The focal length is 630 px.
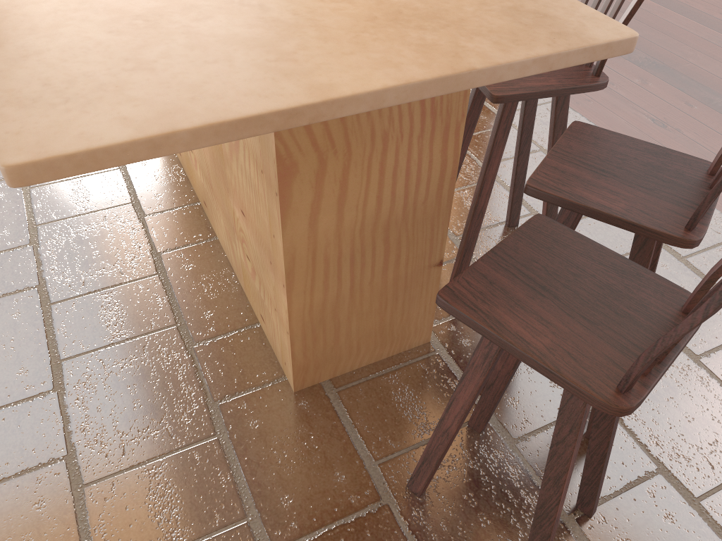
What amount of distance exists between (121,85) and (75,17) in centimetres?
33

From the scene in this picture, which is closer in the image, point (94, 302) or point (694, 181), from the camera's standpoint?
point (694, 181)

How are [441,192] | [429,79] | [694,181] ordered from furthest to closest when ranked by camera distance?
1. [441,192]
2. [694,181]
3. [429,79]

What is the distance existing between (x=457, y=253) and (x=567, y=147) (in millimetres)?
794

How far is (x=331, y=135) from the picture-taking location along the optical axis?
151cm

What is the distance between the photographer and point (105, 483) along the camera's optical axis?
1.86 m

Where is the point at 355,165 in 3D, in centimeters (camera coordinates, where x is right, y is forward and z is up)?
(-1, 160, 27)

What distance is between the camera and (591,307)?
4.13 ft

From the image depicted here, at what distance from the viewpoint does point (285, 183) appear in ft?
5.05

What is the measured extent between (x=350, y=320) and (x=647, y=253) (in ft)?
2.93

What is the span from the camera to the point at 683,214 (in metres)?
1.49

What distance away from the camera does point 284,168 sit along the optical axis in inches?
59.4

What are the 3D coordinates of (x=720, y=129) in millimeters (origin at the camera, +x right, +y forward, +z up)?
(2006, 3485, 788)

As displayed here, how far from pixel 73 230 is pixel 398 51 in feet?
6.65

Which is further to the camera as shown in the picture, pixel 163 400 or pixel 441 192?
pixel 163 400

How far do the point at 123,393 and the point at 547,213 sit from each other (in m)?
1.66

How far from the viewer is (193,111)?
989mm

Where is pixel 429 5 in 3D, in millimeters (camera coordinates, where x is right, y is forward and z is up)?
(146, 1345, 571)

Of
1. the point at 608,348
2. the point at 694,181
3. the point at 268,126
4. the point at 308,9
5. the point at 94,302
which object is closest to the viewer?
the point at 268,126

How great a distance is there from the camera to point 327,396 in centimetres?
211

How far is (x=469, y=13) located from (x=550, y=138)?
0.98 metres

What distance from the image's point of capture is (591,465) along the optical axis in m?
1.68

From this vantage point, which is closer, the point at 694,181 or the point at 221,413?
the point at 694,181
